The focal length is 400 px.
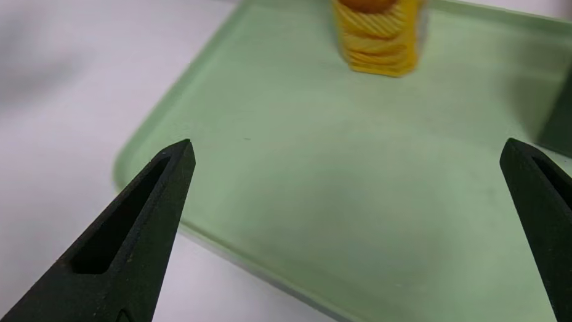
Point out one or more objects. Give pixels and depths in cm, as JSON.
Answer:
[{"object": "chips box", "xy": [378, 12], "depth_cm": 26.5}]

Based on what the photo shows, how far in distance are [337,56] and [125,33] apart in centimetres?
24.3

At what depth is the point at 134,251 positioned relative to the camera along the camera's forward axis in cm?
8.0

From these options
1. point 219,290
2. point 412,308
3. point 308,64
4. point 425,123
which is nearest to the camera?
point 412,308

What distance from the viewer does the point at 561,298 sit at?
0.08 m

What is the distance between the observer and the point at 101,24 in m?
0.46

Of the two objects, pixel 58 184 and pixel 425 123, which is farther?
pixel 58 184

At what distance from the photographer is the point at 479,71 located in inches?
11.86

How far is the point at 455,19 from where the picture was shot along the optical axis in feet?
1.10

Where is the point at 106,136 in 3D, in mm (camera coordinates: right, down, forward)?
(-161, -22, 370)

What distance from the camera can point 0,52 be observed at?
483mm

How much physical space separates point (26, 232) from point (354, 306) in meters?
0.27

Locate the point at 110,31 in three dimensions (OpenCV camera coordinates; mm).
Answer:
(-191, -142, 452)

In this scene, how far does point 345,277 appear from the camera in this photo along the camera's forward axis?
0.25 metres

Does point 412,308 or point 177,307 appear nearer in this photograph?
point 412,308

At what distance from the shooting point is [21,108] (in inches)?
16.53

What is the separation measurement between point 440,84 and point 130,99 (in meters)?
0.28

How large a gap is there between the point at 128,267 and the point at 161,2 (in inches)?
17.25
